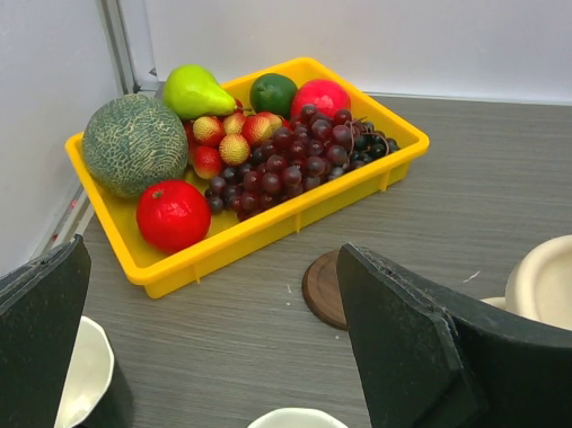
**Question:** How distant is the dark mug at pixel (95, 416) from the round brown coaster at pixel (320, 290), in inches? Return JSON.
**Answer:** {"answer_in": 9.3}

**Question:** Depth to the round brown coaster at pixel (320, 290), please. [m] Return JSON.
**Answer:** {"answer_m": 0.430}

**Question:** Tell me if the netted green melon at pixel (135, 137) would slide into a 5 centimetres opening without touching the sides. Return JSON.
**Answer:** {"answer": false}

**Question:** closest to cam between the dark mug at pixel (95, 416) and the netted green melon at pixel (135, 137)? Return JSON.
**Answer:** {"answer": "dark mug"}

